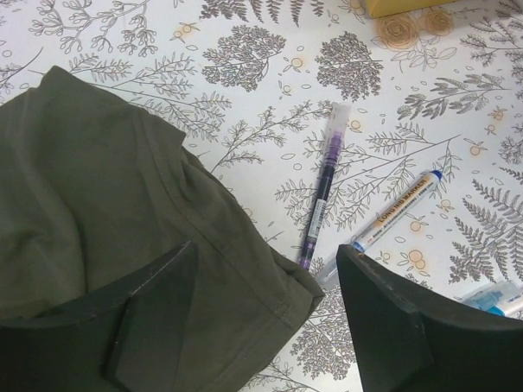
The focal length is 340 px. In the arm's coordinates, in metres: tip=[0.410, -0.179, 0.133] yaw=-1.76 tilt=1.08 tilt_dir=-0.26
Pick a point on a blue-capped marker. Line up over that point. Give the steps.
Blue-capped marker: pixel (327, 278)
Spot straight below the gripper: (254, 259)
Error right in the image ≈ 0.057 m
Error up in the image ≈ -0.011 m
Image right, in the arm's axes = (cos(yaw), sin(yaw)) = (cos(-1.76), sin(-1.76)) = (-0.188, -0.982)
Image up, in the arm's axes = (-sin(yaw), cos(yaw)) = (0.982, -0.188)
Move = error right × image right + error up × image up = 0.057 × (-0.188, -0.982) + (-0.011) × (0.982, -0.188) = (-0.022, -0.054) m
New position = tip + move = (0.410, -0.179) + (-0.022, -0.054) = (0.388, -0.233) m
Distance to move = √((-0.022)² + (-0.054)²) = 0.058 m
Lined up before the move (within 0.02 m)? 0.058 ≥ 0.02, so no
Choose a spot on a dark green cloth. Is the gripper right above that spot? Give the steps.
Dark green cloth: pixel (105, 192)
Spot straight below the gripper: (254, 259)
Error right in the image ≈ -0.101 m
Error up in the image ≈ 0.045 m
Image right, in the arm's axes = (cos(yaw), sin(yaw)) = (cos(-1.76), sin(-1.76)) = (-0.188, -0.982)
Image up, in the arm's axes = (-sin(yaw), cos(yaw)) = (0.982, -0.188)
Move = error right × image right + error up × image up = -0.101 × (-0.188, -0.982) + 0.045 × (0.982, -0.188) = (0.063, 0.091) m
New position = tip + move = (0.410, -0.179) + (0.063, 0.091) = (0.473, -0.088) m
Distance to move = √(0.063² + 0.091²) = 0.111 m
Lined up (within 0.02 m)? 0.111 ≥ 0.02, so no
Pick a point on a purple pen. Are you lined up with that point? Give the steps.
Purple pen: pixel (341, 111)
Spot straight below the gripper: (254, 259)
Error right in the image ≈ 0.071 m
Error up in the image ≈ 0.122 m
Image right, in the arm's axes = (cos(yaw), sin(yaw)) = (cos(-1.76), sin(-1.76)) = (-0.188, -0.982)
Image up, in the arm's axes = (-sin(yaw), cos(yaw)) = (0.982, -0.188)
Move = error right × image right + error up × image up = 0.071 × (-0.188, -0.982) + 0.122 × (0.982, -0.188) = (0.106, -0.093) m
New position = tip + move = (0.410, -0.179) + (0.106, -0.093) = (0.516, -0.272) m
Distance to move = √(0.106² + (-0.093)²) = 0.141 m
Lined up (within 0.02 m)? 0.141 ≥ 0.02, so no
